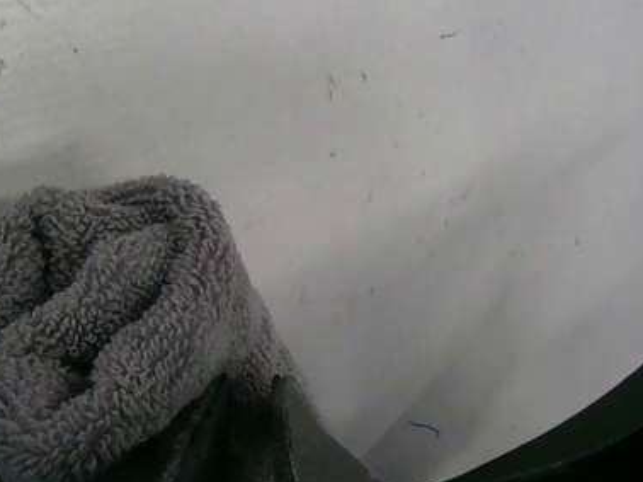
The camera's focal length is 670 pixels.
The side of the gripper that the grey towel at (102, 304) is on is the left.
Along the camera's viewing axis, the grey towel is 11.9cm out.
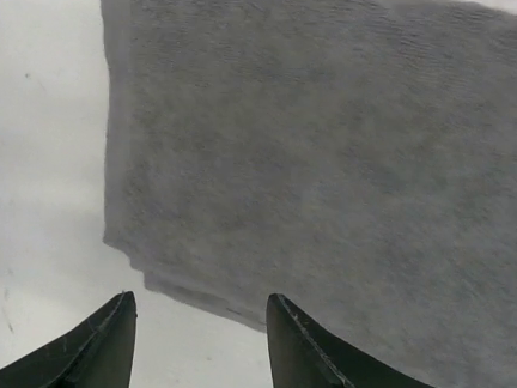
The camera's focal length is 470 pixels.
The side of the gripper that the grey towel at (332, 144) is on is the right.
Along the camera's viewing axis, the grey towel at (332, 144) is 24.3cm out.
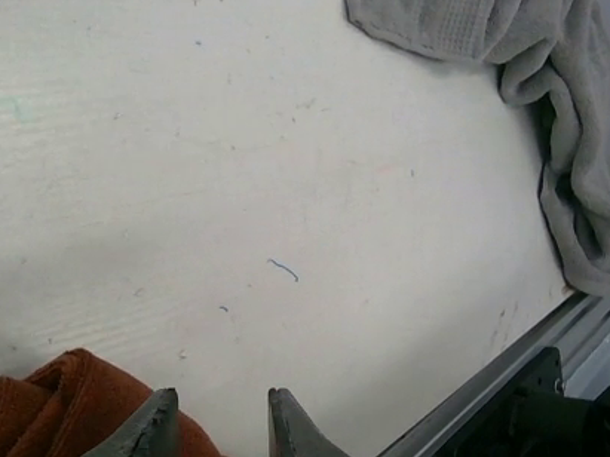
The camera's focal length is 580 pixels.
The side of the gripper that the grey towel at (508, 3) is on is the right.
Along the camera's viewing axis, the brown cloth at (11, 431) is 17.6cm out.
